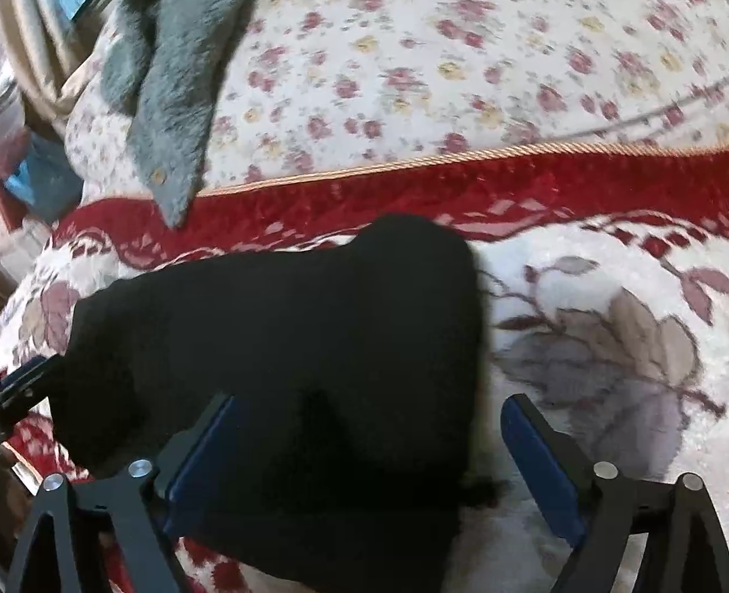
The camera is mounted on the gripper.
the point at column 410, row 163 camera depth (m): 0.351
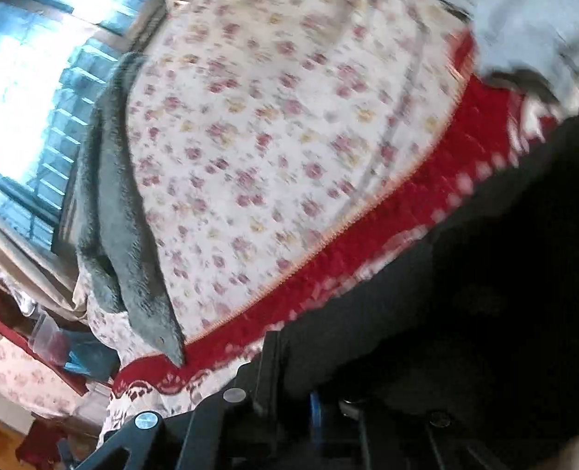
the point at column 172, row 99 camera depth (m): 0.475
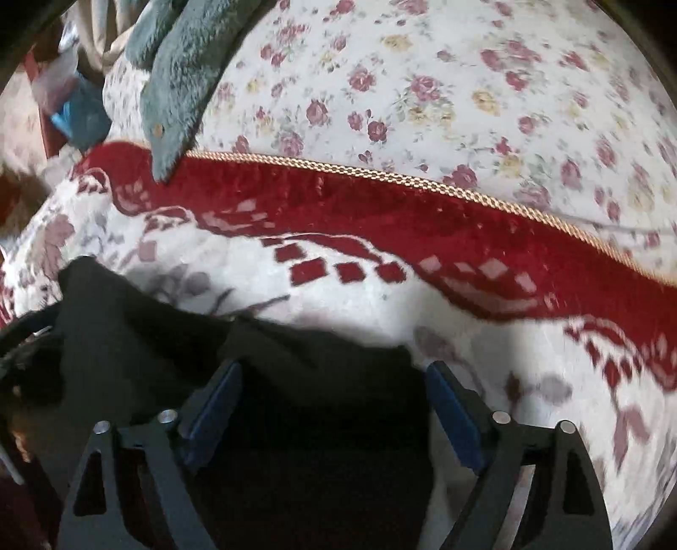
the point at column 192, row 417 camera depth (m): 0.069
